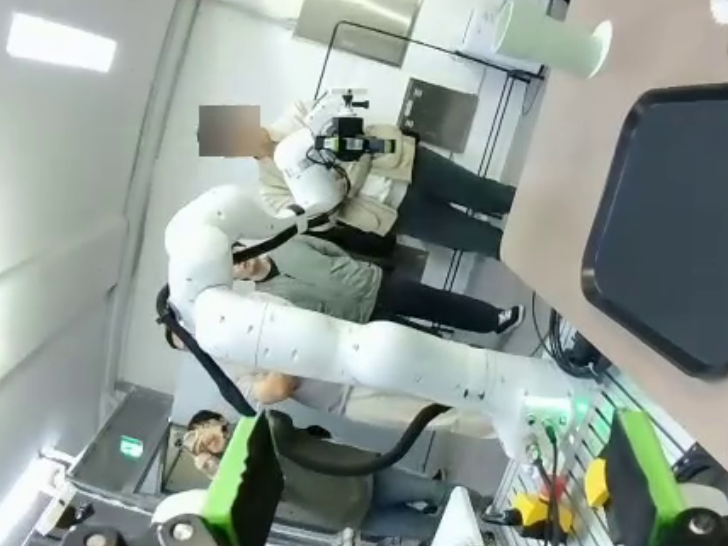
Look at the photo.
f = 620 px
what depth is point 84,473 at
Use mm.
Close to 4014 millimetres.
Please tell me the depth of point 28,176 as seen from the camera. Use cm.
Maybe 309.0 centimetres.
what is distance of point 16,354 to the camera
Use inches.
130.5 inches or so.
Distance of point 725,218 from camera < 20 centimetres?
No.
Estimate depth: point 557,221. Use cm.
About 90.4 centimetres from the camera.
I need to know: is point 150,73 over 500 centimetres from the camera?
No.
